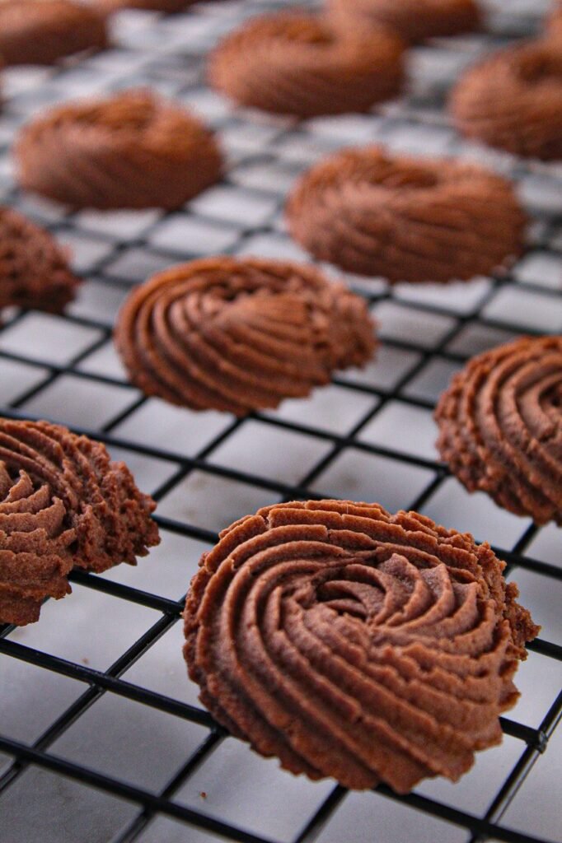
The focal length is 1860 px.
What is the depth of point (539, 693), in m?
0.306
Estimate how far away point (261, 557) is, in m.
0.285
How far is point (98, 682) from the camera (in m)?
0.285
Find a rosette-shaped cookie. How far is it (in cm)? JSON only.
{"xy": [356, 642], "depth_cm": 26.9}
